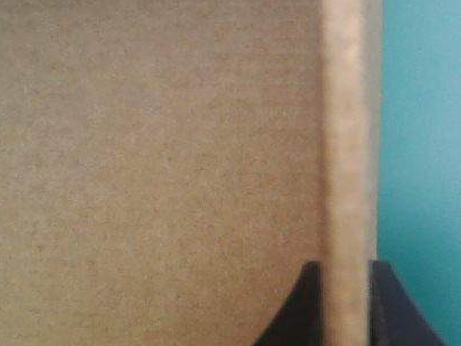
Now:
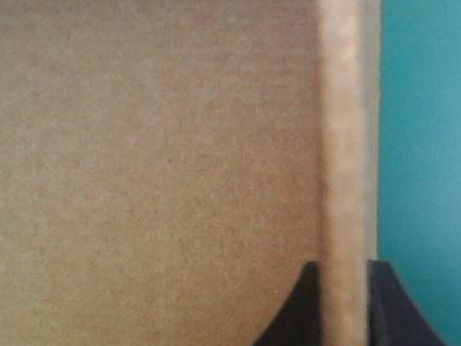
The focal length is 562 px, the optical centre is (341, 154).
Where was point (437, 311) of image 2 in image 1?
hidden
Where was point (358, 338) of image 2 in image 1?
moved
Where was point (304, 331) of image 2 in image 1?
on the gripper
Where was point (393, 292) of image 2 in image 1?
on the gripper
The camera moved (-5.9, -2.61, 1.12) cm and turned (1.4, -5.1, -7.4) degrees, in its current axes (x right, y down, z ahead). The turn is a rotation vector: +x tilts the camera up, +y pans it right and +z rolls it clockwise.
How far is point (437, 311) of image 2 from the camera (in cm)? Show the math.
Match in image 1: hidden, so can't triangulate
Estimated depth ≈ 37.5 cm
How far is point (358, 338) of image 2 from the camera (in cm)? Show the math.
Match in image 1: it moved, so can't triangulate
Estimated depth ≈ 8.2 cm
